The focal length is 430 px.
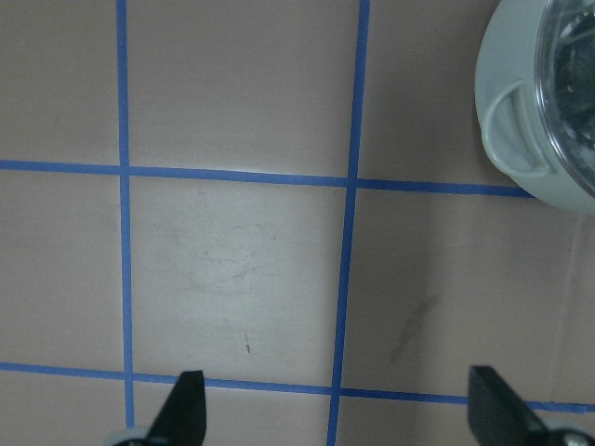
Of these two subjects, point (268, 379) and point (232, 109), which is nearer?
point (232, 109)

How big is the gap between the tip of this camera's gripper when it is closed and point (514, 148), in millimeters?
261

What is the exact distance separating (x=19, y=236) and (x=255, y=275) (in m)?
0.264

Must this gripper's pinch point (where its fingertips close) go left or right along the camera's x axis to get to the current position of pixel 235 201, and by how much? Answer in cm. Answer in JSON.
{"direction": "left", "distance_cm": 8.2}

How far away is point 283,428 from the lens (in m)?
0.504

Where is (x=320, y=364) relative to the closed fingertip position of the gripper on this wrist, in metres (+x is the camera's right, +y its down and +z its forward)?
(0.009, 0.103, 0.326)

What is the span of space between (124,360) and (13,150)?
26.0cm

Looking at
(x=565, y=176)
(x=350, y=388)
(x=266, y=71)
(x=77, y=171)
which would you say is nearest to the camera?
(x=565, y=176)

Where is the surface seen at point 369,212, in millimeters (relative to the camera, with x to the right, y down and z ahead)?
(71, -10, 451)

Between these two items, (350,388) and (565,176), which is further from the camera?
(350,388)

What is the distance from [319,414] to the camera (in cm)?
49.8

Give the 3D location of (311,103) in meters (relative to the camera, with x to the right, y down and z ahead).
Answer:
(0.010, -0.119, 0.433)

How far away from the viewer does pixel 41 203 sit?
0.465 m

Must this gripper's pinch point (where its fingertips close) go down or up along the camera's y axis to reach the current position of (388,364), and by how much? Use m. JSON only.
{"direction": "down", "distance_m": 0.102}

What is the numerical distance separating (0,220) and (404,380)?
48.3 centimetres

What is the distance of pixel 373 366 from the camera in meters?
0.483

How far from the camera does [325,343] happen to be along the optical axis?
481 mm

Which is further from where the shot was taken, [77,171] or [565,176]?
[77,171]

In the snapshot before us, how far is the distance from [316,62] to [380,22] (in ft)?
0.235

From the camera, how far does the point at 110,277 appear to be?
0.478m

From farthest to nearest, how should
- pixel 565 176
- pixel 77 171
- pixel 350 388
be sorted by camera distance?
1. pixel 350 388
2. pixel 77 171
3. pixel 565 176

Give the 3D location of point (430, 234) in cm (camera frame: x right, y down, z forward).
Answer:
(13.6, 1.3, 45.2)

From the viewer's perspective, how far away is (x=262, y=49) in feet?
1.393

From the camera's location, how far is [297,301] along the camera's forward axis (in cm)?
47.3

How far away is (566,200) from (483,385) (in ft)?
0.886

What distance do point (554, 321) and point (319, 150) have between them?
0.314 m

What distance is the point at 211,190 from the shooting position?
0.454 meters
